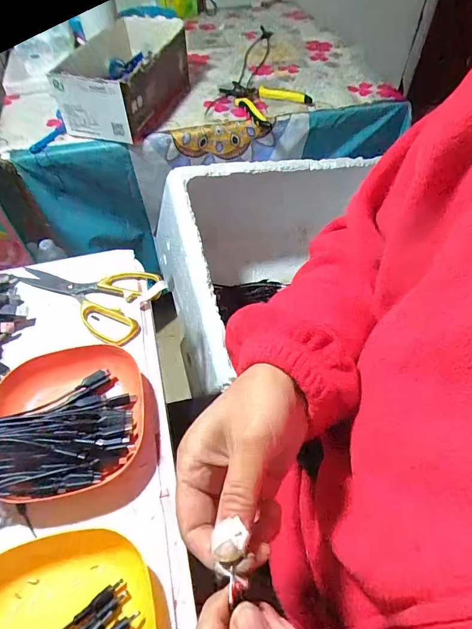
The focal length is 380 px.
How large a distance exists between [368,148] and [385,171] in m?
0.529

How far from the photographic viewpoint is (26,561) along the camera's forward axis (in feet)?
0.935

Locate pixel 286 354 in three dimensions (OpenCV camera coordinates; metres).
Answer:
(0.034, 0.026, 0.252)

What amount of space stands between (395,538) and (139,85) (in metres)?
0.648

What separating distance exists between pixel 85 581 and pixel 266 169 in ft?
1.804

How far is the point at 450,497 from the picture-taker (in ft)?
0.622

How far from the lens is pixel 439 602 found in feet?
0.570

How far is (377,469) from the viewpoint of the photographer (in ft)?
0.774

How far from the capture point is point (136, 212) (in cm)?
72.0

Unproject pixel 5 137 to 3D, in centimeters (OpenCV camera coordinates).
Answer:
(-37.2, -28.6, 61.5)

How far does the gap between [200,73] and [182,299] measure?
466 mm

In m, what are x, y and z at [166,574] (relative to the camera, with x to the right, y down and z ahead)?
(-0.053, 0.200, 0.293)

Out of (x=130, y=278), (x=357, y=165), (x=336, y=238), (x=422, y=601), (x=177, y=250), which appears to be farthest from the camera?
(x=357, y=165)

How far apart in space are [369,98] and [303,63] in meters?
0.162

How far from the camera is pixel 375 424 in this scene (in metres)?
0.245

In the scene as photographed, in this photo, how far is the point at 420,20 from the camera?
1273 mm

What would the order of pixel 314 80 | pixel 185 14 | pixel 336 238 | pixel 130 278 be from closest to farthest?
pixel 336 238, pixel 130 278, pixel 314 80, pixel 185 14

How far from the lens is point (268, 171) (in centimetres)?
59.5

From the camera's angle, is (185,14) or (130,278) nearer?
(130,278)

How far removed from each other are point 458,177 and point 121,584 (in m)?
0.362

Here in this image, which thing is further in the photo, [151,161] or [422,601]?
[151,161]

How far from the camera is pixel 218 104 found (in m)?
0.673

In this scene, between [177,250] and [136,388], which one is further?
[177,250]
